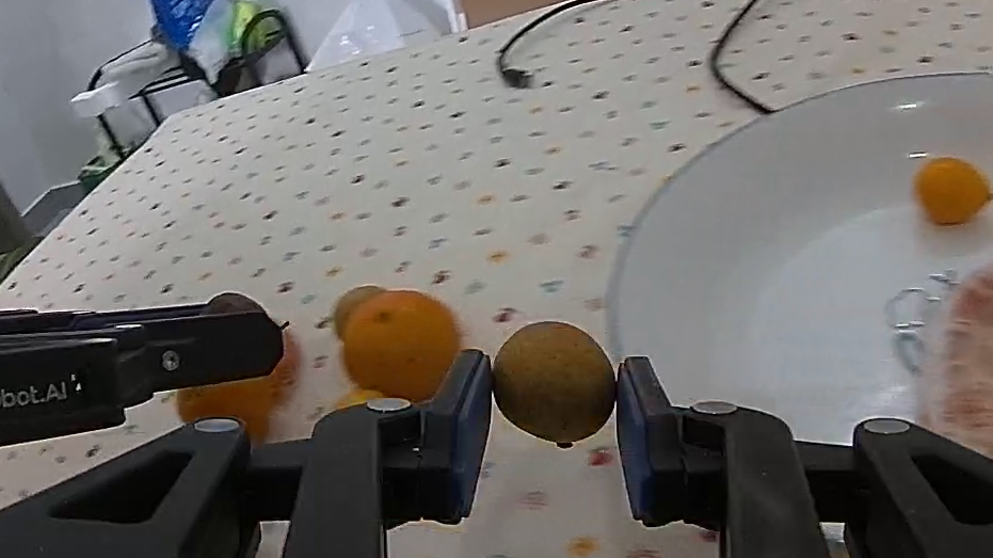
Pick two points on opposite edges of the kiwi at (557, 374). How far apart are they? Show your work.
Physical span: about 2.0 cm
Opposite edges: (528, 434), (580, 330)
Span in pixels = sqrt((580 - 528)^2 + (434 - 330)^2) = 116 px
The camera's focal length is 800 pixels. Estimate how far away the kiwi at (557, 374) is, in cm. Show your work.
Distance from the camera = focal length * physical span / span in pixels = 800 * 2.0 / 116 = 13.8 cm
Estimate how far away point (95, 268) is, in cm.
44.8
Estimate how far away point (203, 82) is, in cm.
200.5
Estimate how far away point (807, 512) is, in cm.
7.1
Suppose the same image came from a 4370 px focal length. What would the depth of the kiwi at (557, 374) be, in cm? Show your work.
Distance from the camera = focal length * physical span / span in pixels = 4370 * 2.0 / 116 = 75.3 cm
